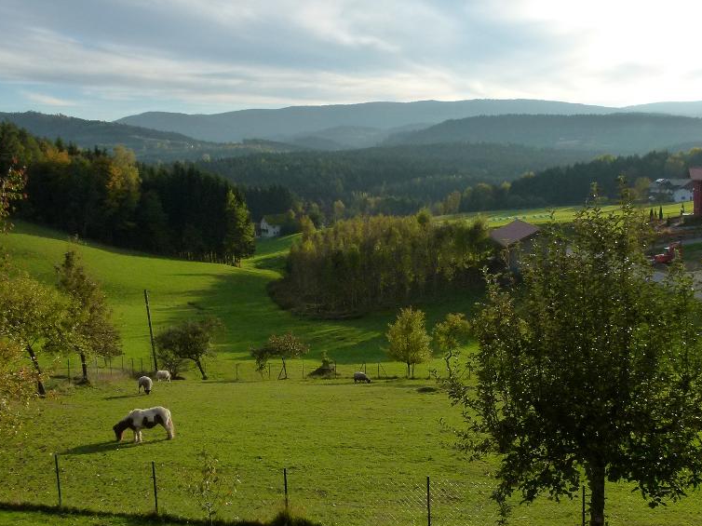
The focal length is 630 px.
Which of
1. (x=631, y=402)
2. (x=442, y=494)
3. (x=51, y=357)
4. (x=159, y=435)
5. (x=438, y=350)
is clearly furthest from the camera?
(x=438, y=350)

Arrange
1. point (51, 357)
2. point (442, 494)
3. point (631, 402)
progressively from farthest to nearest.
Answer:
point (51, 357) > point (442, 494) > point (631, 402)

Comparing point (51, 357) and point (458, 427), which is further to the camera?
point (51, 357)

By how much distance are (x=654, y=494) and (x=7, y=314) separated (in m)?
36.6

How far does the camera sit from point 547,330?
1331 cm

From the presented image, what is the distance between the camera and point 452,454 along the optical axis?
86.6 feet

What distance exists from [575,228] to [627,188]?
4.48 ft

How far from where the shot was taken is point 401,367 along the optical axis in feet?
196

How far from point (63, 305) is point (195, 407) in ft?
48.9

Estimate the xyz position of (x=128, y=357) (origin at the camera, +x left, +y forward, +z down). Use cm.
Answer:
(2116, 6022, 912)

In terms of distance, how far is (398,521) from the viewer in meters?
18.4

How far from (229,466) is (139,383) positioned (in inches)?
956

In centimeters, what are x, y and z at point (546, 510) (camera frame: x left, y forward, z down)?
(-639, 1994, 811)

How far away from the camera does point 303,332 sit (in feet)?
253

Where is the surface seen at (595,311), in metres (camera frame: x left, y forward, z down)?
(-5.20, 13.16, 1.04)

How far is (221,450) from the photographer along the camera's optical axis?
28.0 m

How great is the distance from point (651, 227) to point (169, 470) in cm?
2028

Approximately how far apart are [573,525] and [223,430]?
1885 centimetres

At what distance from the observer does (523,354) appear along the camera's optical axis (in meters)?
13.5

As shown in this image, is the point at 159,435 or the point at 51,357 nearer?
the point at 159,435

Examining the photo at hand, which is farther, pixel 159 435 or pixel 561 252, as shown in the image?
pixel 159 435

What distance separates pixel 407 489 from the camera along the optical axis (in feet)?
71.9

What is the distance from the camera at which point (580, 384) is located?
42.2 feet
